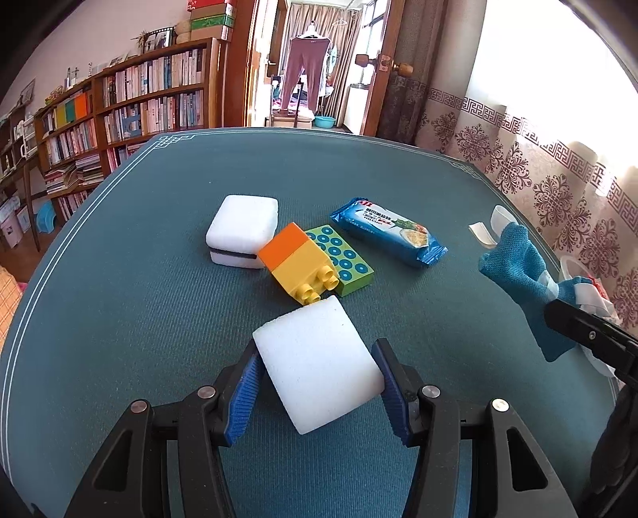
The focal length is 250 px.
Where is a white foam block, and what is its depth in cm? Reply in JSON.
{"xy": [317, 362], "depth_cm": 9.7}
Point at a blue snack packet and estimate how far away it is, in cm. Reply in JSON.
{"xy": [388, 231], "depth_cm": 19.9}
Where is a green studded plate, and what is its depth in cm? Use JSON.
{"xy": [343, 259], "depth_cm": 17.9}
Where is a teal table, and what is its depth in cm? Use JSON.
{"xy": [119, 298], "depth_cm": 14.1}
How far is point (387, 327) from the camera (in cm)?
16.3
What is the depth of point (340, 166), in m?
0.32
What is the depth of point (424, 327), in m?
0.17
